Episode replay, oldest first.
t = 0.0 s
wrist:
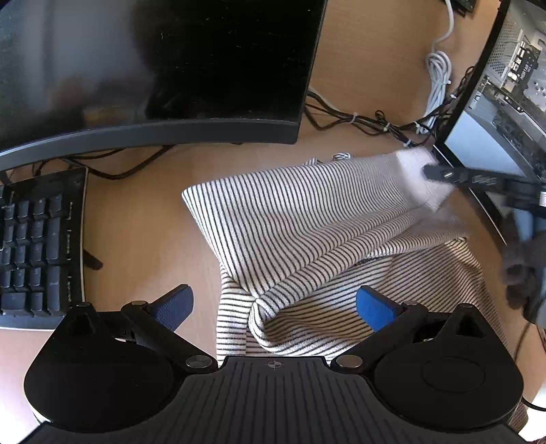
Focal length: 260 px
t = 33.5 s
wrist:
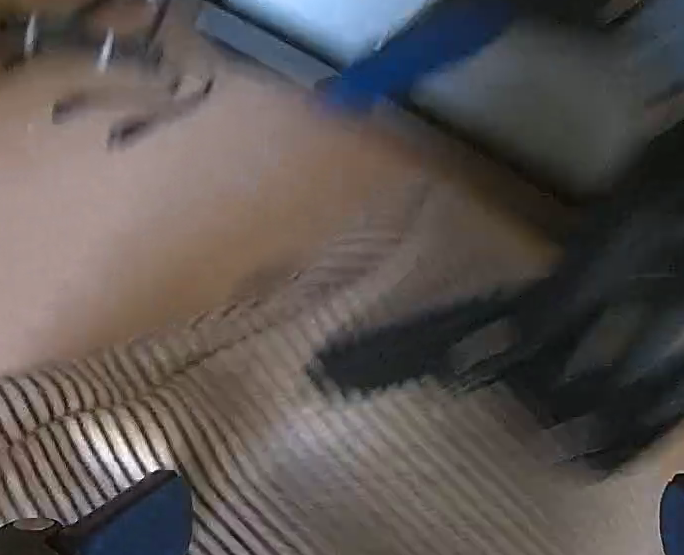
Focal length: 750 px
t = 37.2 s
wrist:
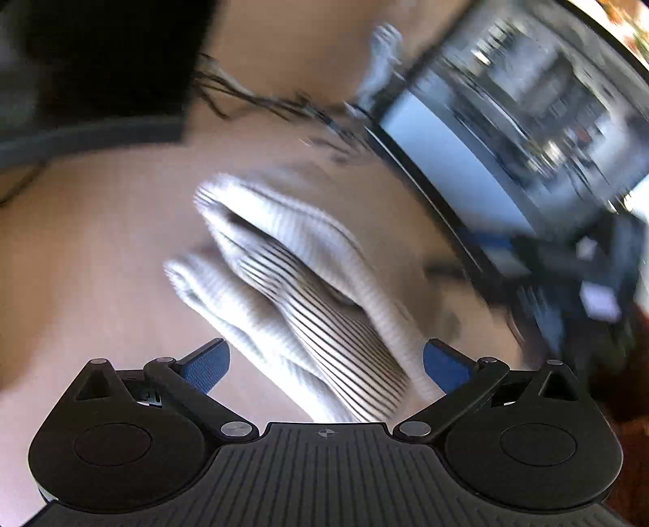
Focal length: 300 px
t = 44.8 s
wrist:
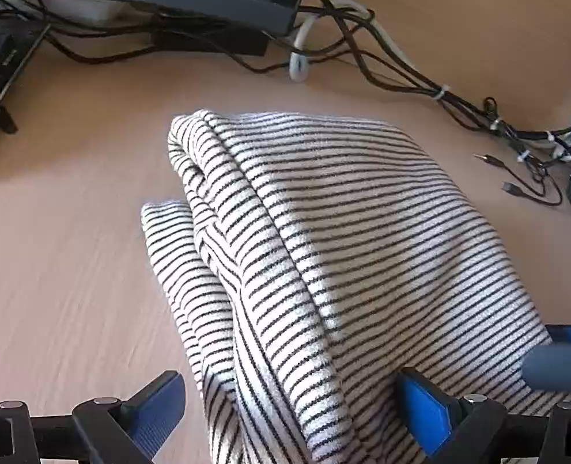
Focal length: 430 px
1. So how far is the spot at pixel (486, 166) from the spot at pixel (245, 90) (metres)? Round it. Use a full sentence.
The Euclidean distance from the spot at pixel (486, 166) to the spot at pixel (245, 90) measures 0.24 m.
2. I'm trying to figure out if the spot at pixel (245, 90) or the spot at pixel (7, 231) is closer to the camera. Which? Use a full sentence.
Between the spot at pixel (245, 90) and the spot at pixel (7, 231), the one more in the foreground is the spot at pixel (7, 231).
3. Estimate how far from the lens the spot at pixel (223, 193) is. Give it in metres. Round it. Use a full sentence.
The spot at pixel (223, 193) lies at roughly 0.13 m from the camera.
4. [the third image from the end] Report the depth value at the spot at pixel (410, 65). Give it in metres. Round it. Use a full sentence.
Relative to the camera, the spot at pixel (410, 65) sits at a depth of 0.21 m.
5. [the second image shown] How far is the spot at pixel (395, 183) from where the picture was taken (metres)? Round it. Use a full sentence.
The camera sees the spot at pixel (395, 183) at a depth of 0.42 m.
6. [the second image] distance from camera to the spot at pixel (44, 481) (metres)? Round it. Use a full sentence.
The camera sees the spot at pixel (44, 481) at a depth of 0.19 m.
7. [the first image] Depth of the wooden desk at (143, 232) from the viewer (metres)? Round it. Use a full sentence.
The wooden desk at (143, 232) has a depth from the camera of 0.20 m.
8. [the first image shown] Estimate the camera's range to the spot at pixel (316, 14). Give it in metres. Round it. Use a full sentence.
Relative to the camera, the spot at pixel (316, 14) sits at a depth of 0.11 m.
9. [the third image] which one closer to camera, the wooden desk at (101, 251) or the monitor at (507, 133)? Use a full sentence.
The nearer to the camera, of the wooden desk at (101, 251) and the monitor at (507, 133), is the wooden desk.
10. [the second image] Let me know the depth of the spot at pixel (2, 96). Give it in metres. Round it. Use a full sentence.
From where the picture was taken, the spot at pixel (2, 96) is about 0.39 m away.
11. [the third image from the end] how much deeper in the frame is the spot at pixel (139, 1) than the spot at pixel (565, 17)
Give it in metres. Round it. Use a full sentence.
The spot at pixel (139, 1) is more remote from the camera than the spot at pixel (565, 17) by 0.29 m.
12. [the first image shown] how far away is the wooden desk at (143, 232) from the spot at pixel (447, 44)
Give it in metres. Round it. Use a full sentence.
The real-world distance between the spot at pixel (447, 44) and the wooden desk at (143, 232) is approximately 0.56 m.
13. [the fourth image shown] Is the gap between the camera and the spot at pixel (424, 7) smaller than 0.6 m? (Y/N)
Y
